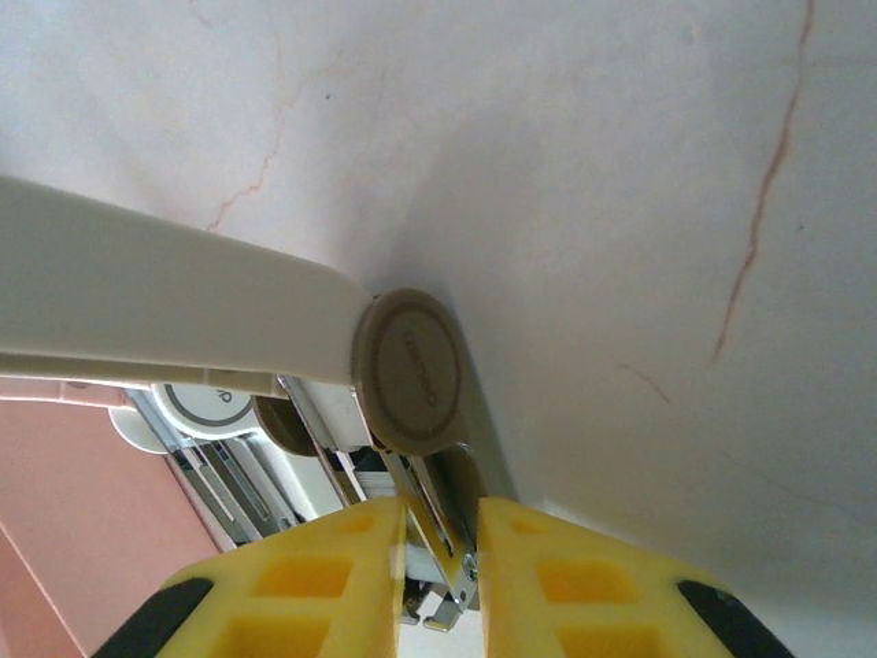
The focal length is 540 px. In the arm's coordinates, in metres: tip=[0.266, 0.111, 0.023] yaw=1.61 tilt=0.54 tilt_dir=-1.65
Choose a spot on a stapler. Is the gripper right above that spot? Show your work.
Stapler: pixel (165, 295)
Going straight down, the gripper lands at: (443, 521)
Error right in the image ~ -0.013 m
Error up in the image ~ 0.050 m
Image right, in the arm's axes = (cos(yaw), sin(yaw)) = (cos(1.61), sin(1.61)) = (-0.039, 0.999)
Image up, in the arm's axes = (-sin(yaw), cos(yaw)) = (-0.999, -0.039)
Move = error right * image right + error up * image up = -0.013 * (-0.039, 0.999) + 0.050 * (-0.999, -0.039) = (-0.049, -0.015) m
New position = tip + move = (0.266, 0.111) + (-0.049, -0.015) = (0.217, 0.096) m
Distance to move = sqrt((-0.049)**2 + (-0.015)**2) = 0.051 m
Lined up (within 0.02 m)? 0.051 >= 0.02, so no
